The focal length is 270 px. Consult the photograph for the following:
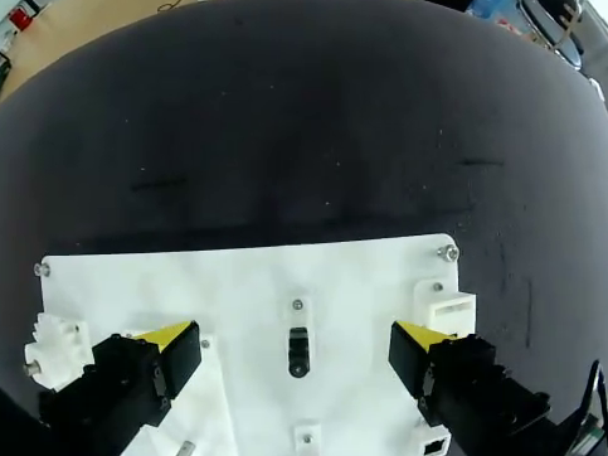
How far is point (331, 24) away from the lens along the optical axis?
16.0 cm

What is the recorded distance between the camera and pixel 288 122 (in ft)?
0.491

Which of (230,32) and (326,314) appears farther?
(230,32)

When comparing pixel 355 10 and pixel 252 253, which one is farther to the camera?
pixel 355 10

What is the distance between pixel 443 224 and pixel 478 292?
0.171ft

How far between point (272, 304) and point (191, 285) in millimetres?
45

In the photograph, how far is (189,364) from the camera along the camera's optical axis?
0.087 metres

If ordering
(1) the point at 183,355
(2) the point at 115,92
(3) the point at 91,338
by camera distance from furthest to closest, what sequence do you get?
(2) the point at 115,92 > (3) the point at 91,338 > (1) the point at 183,355

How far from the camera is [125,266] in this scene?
0.431 ft

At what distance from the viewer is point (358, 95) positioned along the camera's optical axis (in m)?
0.153

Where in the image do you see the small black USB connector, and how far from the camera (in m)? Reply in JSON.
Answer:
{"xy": [298, 352], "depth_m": 0.096}

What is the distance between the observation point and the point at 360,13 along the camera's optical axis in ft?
0.532

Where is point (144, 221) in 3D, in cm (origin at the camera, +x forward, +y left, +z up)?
(14.2, 9.7, 0.5)

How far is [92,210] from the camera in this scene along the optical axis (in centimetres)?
14.1

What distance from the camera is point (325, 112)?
151mm

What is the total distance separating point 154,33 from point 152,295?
0.214 meters

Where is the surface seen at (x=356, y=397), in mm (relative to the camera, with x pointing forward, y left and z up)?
(126, -30, -95)

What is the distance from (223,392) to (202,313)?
0.153 ft
